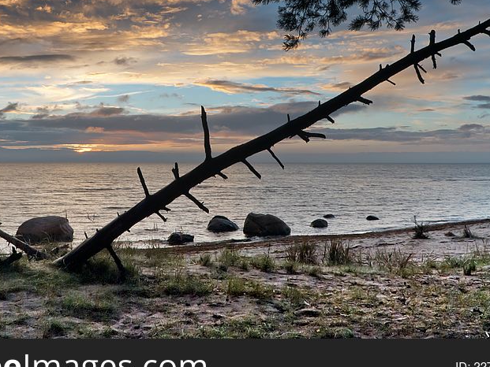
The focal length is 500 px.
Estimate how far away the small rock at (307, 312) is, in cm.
676.2
